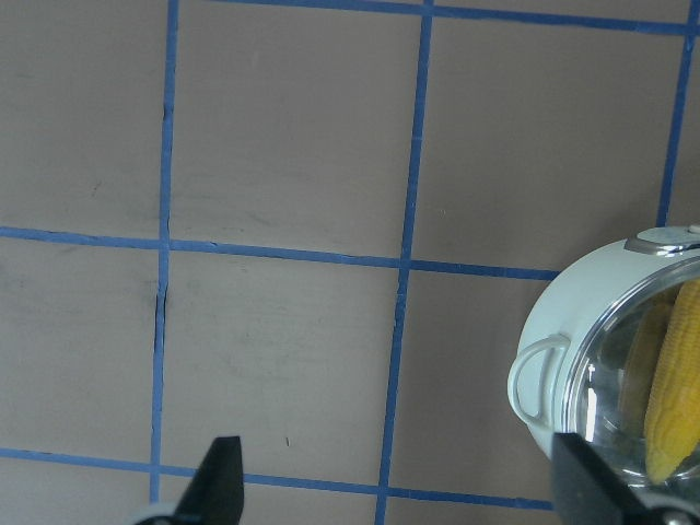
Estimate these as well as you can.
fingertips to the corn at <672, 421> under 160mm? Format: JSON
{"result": false}
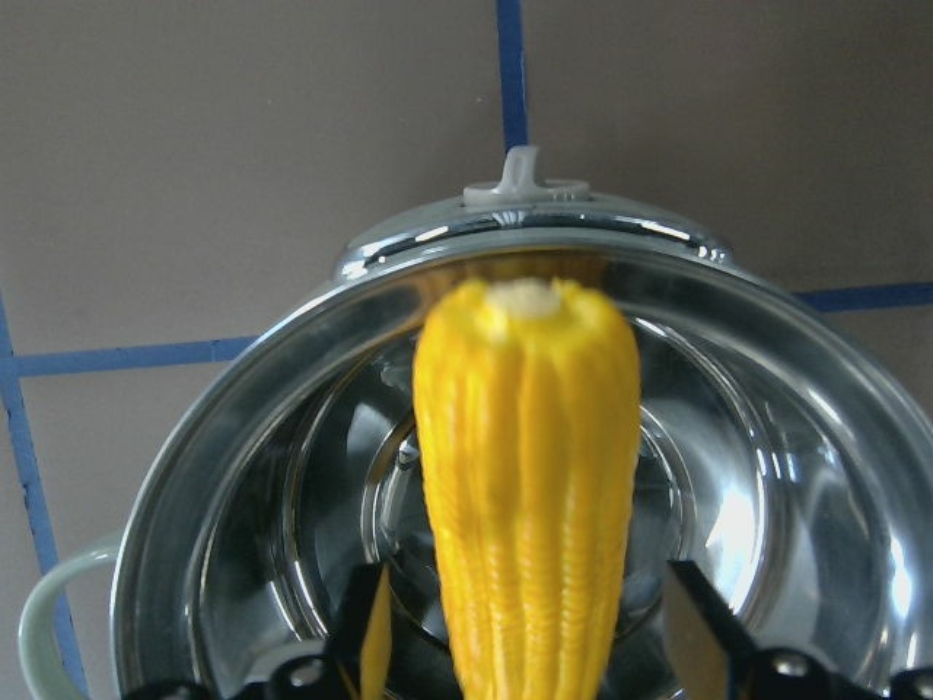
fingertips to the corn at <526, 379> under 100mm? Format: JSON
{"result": true}
